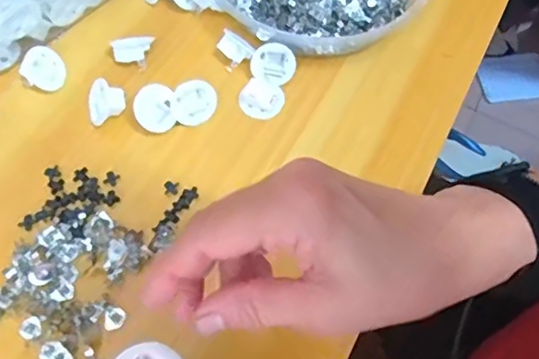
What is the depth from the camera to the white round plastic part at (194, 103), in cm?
41.0
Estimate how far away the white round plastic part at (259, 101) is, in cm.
42.3
